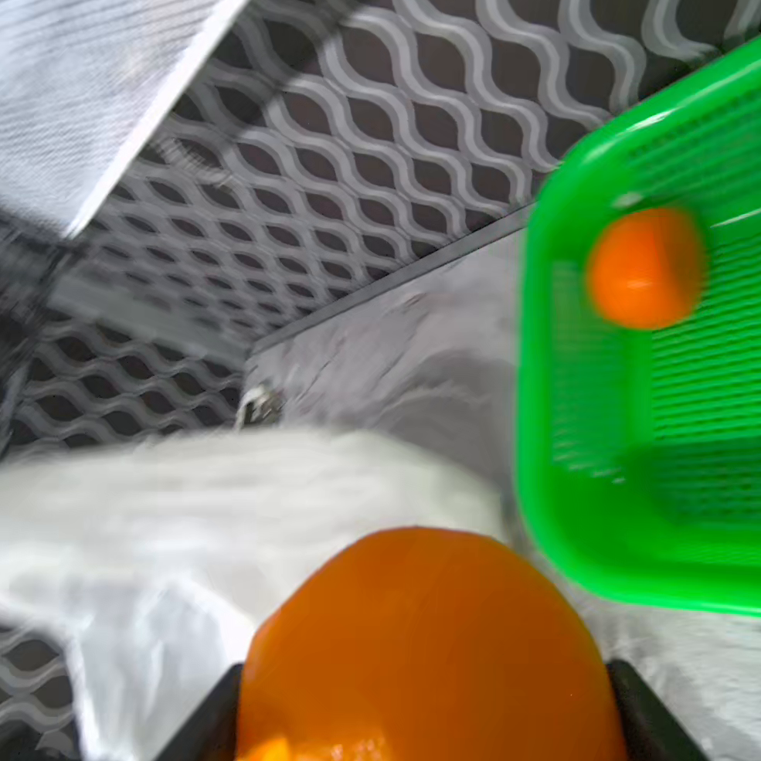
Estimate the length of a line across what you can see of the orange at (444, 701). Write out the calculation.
Real size ~ 5.6 cm
Endpoints: (239, 701), (613, 701)
Apparent size = 613 - 239 = 374 px
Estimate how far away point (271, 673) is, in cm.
7.5
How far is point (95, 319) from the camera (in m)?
0.761
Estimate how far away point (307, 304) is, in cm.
75.3
